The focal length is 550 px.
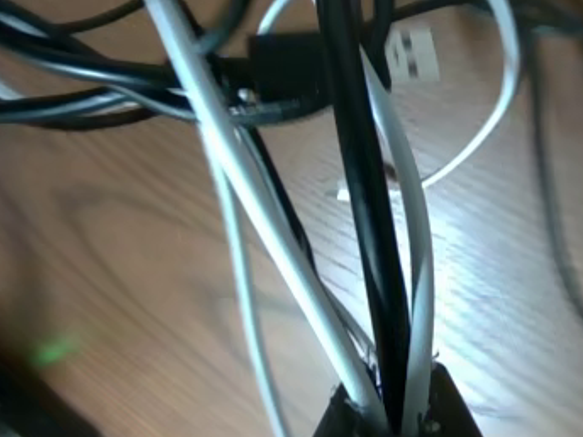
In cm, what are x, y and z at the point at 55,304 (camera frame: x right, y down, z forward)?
(-15.6, 5.8, 40.1)

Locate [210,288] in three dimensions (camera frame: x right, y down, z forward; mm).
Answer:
(-44, 40, 323)

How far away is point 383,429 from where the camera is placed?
7.2 cm

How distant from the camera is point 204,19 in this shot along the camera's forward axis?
278mm

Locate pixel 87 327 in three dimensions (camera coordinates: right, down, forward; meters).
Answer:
(-0.132, 0.072, 0.390)

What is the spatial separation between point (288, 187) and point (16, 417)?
286 millimetres

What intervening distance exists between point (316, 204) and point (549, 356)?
13.0 centimetres

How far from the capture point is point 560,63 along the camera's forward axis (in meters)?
0.198

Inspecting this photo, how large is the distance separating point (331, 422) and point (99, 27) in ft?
0.961

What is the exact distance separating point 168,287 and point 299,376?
95 mm

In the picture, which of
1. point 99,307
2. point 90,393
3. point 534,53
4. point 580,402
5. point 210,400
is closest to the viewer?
point 534,53

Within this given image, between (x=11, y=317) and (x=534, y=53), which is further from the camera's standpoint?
(x=11, y=317)

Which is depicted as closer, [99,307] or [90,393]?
[99,307]

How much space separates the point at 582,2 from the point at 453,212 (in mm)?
98

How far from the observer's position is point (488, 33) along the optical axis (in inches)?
8.23

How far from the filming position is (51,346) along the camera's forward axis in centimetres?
41.7

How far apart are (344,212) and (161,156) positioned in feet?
0.369

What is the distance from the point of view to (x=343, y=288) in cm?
27.6

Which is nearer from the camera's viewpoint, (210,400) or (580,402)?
(580,402)

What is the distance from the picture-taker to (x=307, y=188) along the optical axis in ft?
0.892

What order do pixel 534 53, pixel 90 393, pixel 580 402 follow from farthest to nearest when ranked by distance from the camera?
pixel 90 393, pixel 580 402, pixel 534 53

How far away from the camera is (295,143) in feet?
0.883

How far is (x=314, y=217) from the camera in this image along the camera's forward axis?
275 mm
